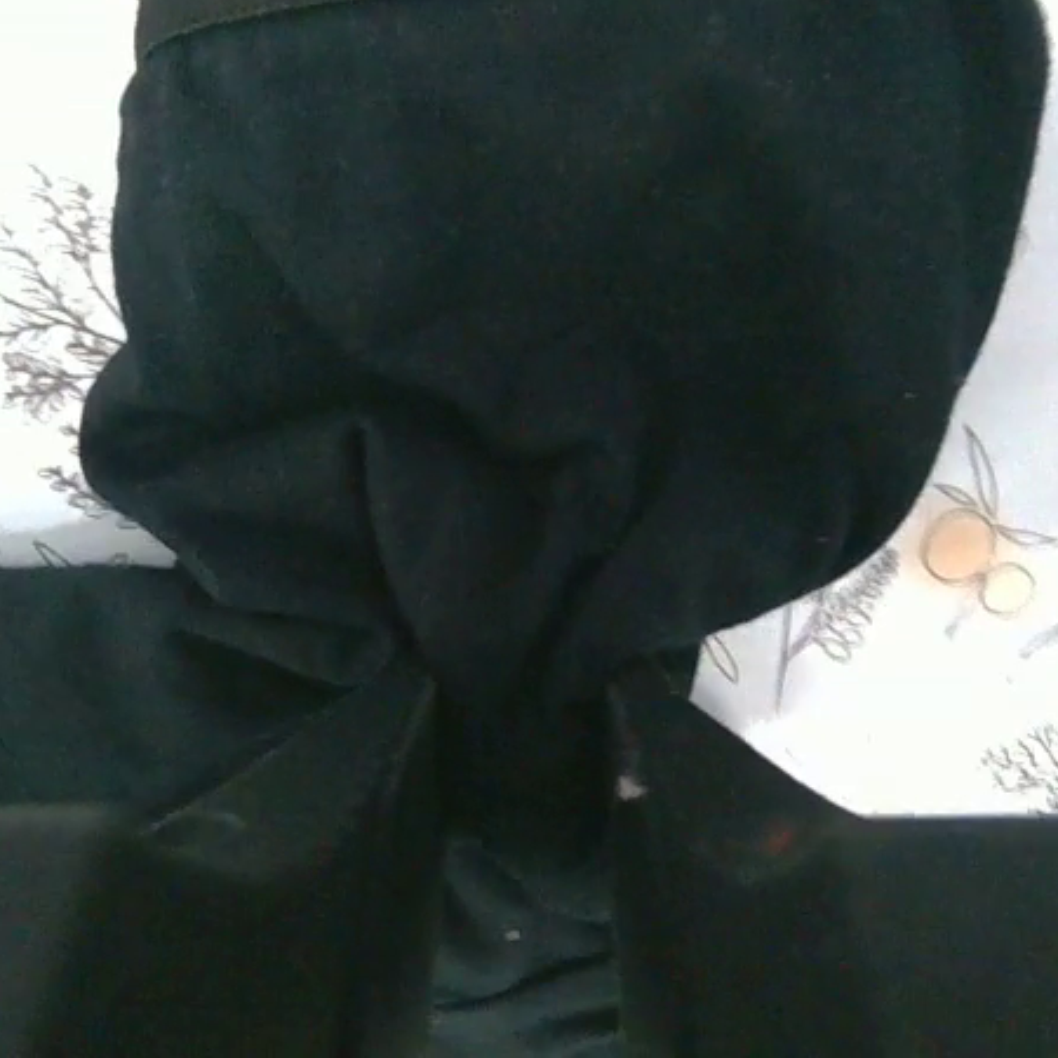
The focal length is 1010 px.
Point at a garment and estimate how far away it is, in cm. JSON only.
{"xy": [570, 229], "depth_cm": 10.7}
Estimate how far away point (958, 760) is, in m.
0.160
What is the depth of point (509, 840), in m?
0.126
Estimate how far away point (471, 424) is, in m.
0.111
